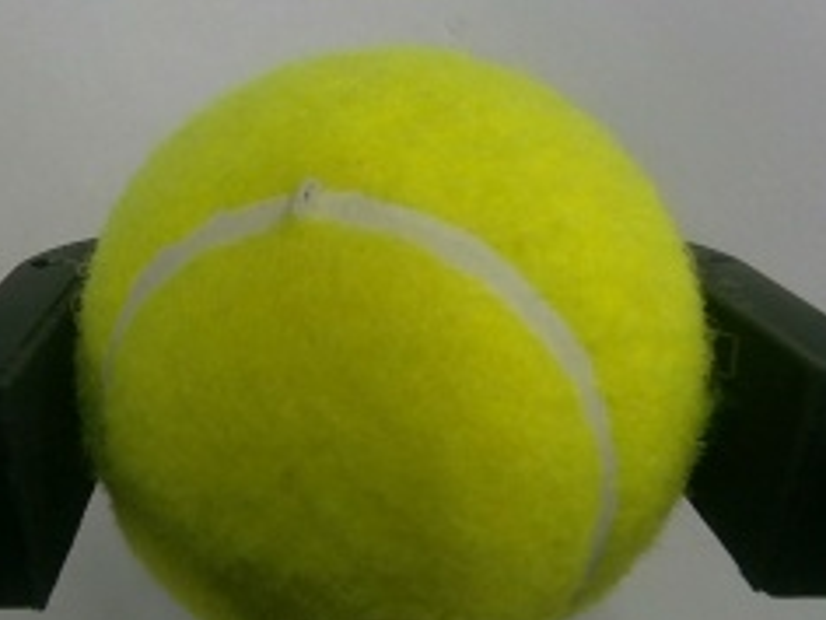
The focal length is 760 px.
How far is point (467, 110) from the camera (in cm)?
7.0
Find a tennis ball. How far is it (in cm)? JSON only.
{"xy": [393, 355], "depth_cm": 6.3}
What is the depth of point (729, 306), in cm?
8.4
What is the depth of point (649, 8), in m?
0.165
